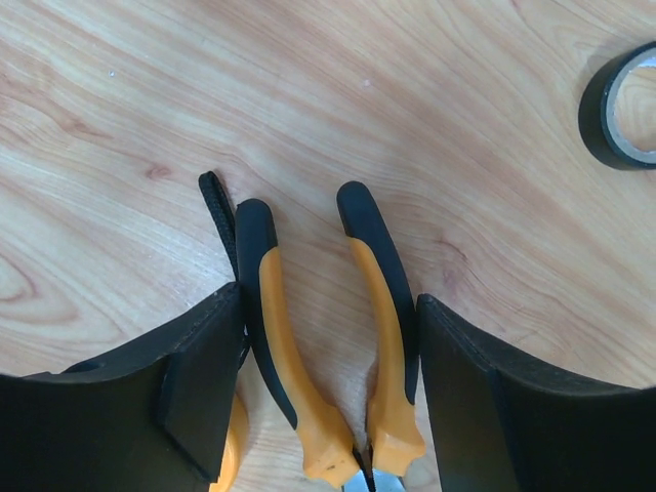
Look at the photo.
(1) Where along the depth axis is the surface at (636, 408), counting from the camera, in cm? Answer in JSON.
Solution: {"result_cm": 4.5}
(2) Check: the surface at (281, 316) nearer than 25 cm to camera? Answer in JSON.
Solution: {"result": true}
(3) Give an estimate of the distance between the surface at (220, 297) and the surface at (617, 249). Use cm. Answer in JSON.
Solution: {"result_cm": 14.8}
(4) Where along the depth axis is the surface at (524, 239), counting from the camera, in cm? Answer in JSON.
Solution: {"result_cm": 15.1}
